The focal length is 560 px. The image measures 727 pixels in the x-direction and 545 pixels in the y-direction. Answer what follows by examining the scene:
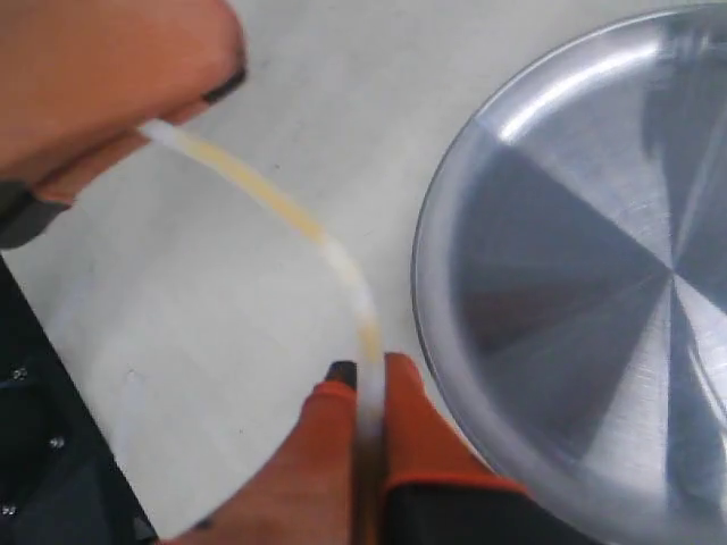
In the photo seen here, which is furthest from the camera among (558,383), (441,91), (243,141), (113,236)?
(113,236)

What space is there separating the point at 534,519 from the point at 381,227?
0.966 ft

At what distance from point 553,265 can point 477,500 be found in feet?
0.82

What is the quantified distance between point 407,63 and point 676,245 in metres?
0.20

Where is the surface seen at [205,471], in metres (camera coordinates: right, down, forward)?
(-0.106, 0.150, 0.380)

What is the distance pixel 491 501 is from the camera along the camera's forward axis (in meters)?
0.07

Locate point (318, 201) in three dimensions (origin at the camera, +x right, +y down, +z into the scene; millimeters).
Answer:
(-29, -33, 380)

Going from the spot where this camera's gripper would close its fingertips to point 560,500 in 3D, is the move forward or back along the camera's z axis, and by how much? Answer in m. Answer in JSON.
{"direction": "forward", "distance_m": 0.145}

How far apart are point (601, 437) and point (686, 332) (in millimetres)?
64

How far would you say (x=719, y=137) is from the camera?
0.899 ft

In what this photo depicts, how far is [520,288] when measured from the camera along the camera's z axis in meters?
0.30

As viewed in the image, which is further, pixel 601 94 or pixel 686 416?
pixel 601 94

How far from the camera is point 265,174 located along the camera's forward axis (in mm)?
406

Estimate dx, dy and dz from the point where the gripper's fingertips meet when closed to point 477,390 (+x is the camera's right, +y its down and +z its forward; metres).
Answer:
(0.059, 0.040, 0.175)

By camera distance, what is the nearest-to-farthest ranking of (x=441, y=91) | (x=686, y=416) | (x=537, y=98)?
1. (x=686, y=416)
2. (x=537, y=98)
3. (x=441, y=91)

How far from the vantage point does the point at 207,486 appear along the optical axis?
37.7 centimetres

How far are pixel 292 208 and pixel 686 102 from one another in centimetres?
24.0

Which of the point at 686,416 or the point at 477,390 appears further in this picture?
the point at 477,390

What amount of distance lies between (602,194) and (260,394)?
0.795ft

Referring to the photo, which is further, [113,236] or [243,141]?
[113,236]

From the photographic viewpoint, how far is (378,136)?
367 millimetres

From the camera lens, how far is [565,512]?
10.30 inches

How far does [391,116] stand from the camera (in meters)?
0.36

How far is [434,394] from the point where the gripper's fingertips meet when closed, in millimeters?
205

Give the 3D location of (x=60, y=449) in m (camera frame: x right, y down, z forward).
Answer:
(-0.224, 0.148, 0.421)

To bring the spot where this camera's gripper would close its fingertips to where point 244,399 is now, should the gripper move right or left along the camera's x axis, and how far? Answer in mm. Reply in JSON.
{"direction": "left", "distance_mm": 80}

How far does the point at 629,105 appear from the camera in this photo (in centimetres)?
29.5
